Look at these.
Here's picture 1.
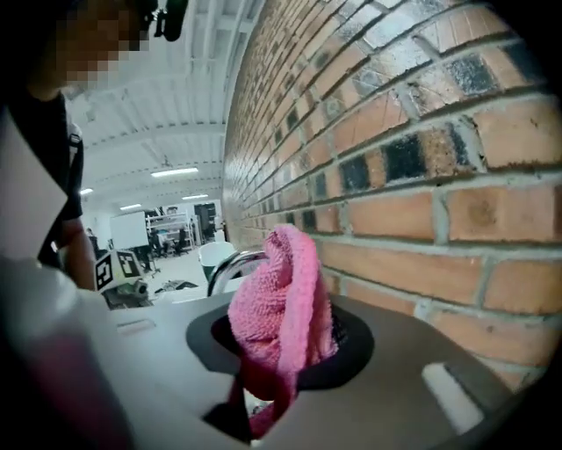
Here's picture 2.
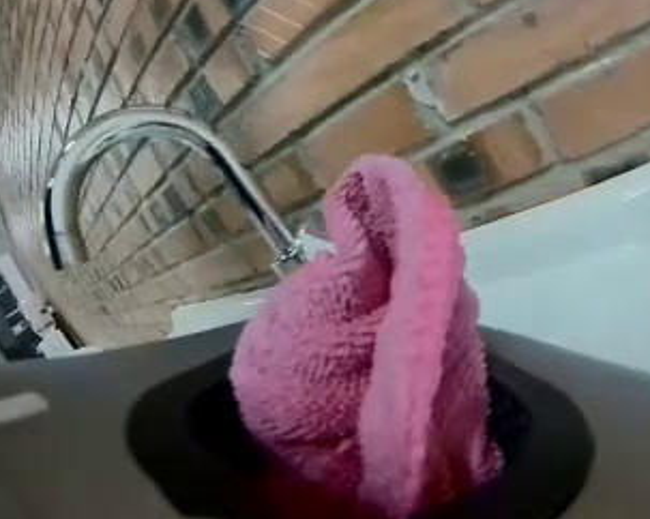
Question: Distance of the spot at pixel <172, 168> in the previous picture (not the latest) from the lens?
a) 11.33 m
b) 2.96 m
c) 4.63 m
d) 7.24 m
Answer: b)

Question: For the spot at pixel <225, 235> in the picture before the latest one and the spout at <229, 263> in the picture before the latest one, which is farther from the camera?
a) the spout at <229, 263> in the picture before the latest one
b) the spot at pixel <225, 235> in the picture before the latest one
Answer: b)

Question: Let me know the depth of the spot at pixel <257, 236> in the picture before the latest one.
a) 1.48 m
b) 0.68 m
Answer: b)

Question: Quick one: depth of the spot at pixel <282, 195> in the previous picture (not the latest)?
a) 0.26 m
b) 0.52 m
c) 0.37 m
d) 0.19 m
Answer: c)

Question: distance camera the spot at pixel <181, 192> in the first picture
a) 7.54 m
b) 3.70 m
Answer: b)

